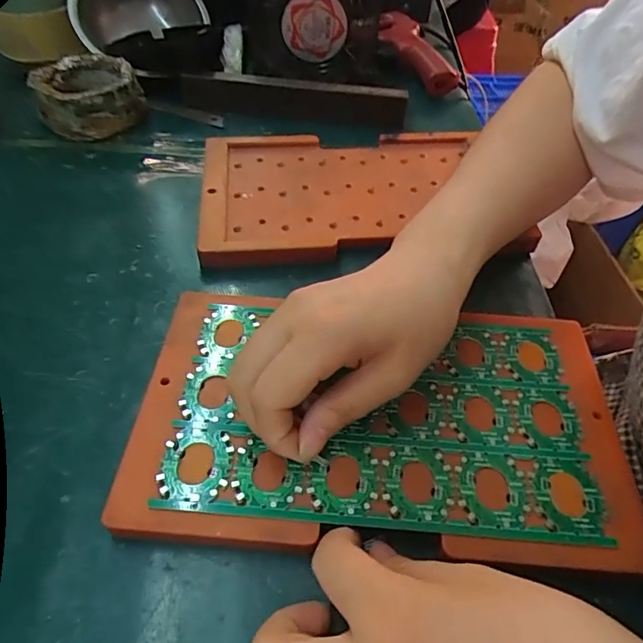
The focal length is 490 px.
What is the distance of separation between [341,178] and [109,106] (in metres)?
0.206

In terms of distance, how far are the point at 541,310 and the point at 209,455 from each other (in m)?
0.228

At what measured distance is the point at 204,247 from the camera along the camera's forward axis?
1.061ft

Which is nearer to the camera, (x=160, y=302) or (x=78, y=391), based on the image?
(x=78, y=391)

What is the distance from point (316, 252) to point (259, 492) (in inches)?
6.67

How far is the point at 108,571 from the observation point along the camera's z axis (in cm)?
21.2

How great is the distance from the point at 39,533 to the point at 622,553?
255 mm

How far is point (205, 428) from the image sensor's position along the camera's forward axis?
23.9 cm

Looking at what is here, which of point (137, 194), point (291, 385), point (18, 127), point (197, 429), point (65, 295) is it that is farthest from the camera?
point (18, 127)

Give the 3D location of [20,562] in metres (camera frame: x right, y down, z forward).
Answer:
(-0.131, 0.105, 0.215)

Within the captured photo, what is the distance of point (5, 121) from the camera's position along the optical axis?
0.430m

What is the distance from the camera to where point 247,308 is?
0.291 m

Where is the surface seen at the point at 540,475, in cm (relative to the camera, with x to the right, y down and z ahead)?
(10.3, 7.2, 23.1)

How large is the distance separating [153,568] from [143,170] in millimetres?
301

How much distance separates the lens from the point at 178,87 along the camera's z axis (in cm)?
45.6

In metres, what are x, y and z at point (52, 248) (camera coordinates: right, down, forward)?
(-0.189, -0.051, 0.347)

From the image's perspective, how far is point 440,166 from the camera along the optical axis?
40.4 centimetres

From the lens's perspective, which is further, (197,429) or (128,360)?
(128,360)

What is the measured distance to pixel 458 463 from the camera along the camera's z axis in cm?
23.4

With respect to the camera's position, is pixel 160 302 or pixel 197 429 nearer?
pixel 197 429

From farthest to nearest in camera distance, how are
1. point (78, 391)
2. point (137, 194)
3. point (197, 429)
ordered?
point (137, 194), point (78, 391), point (197, 429)

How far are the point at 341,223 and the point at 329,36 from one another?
8.74 inches

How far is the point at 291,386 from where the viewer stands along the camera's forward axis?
203 millimetres
